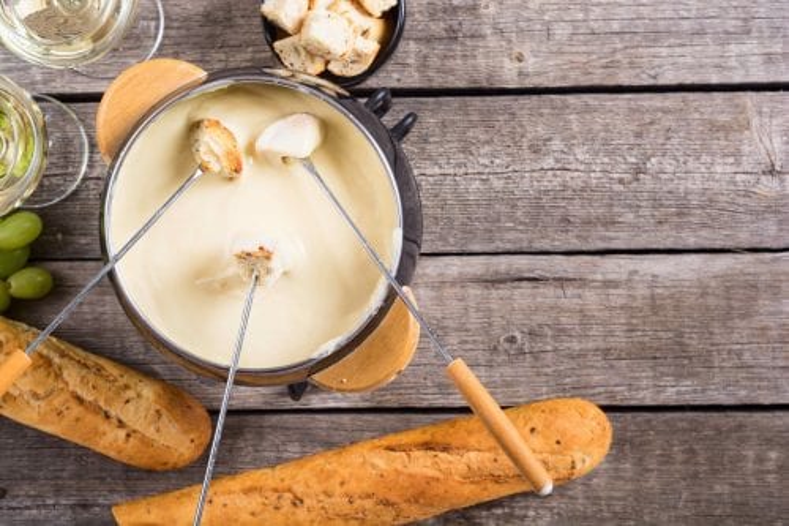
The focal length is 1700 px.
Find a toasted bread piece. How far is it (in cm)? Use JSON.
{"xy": [216, 149], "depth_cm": 95.1}
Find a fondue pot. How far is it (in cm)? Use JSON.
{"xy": [365, 119], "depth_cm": 98.0}
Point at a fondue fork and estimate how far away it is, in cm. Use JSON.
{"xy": [474, 392], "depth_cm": 94.7}
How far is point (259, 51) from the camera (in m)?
1.17
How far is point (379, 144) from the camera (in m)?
0.97
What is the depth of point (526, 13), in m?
1.17
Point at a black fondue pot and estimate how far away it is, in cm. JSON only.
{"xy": [388, 160], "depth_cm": 97.1}
